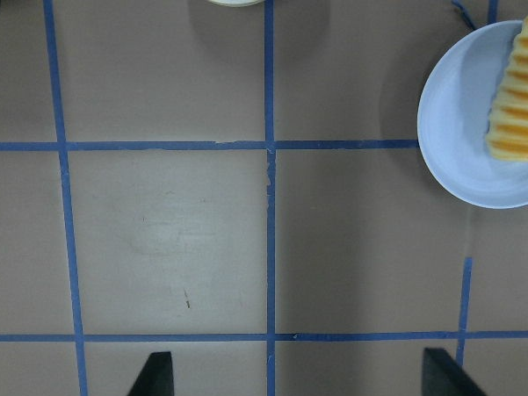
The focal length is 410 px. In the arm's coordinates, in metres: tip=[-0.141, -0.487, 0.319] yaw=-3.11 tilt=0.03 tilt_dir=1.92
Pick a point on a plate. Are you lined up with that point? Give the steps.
Plate: at (463, 82)
Where the gripper would land: (273, 221)
Offset right in the image ≈ 0.218 m
Offset up in the image ≈ 0.153 m
Image right, in the arm's axes = (cos(yaw), sin(yaw)) = (cos(-3.11), sin(-3.11)) = (-1.000, -0.032)
Image up, in the arm's axes = (-sin(yaw), cos(yaw)) = (0.032, -1.000)
Move = offset right × image right + offset up × image up = 0.218 × (-1.000, -0.032) + 0.153 × (0.032, -1.000) = (-0.213, -0.160) m
Target = tip + move = (-0.141, -0.487) + (-0.213, -0.160) = (-0.354, -0.647) m
Length of the move = √((-0.213)² + (-0.160)²) = 0.266 m
Lined up (within 0.02 m)? 0.266 ≥ 0.02, so no
